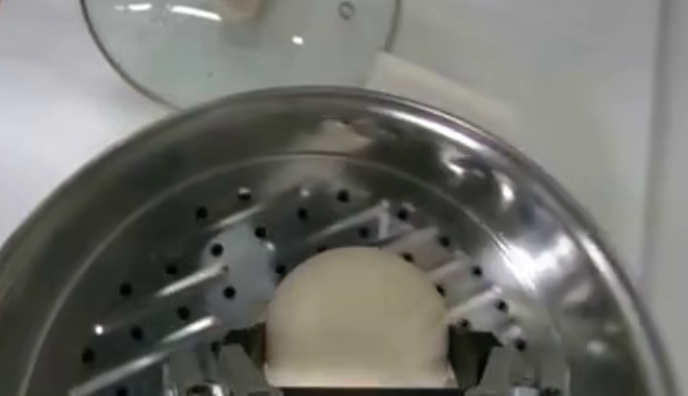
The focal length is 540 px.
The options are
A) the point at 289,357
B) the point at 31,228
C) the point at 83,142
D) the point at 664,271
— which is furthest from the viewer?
the point at 664,271

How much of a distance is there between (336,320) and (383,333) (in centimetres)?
2.1

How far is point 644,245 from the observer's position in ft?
1.64

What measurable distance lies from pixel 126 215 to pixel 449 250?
163 mm

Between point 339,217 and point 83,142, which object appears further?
point 83,142

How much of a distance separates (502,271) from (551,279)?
0.085 ft

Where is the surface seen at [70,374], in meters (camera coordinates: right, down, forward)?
(-0.129, 0.083, 0.248)

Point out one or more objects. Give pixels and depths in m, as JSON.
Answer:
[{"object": "steamed baozi", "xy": [354, 320], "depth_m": 0.230}]

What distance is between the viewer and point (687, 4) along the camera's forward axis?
1.788 feet

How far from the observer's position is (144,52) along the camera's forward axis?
460mm

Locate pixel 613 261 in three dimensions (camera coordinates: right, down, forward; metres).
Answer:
(0.120, 0.028, 0.242)

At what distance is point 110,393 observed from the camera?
0.832 ft

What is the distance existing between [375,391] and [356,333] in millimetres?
64

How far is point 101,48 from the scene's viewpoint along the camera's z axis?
18.07 inches

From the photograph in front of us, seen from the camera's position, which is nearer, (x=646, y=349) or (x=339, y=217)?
(x=646, y=349)

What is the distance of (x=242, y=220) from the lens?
0.919 feet

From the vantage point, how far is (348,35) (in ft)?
1.63

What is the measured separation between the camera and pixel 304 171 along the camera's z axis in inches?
11.12
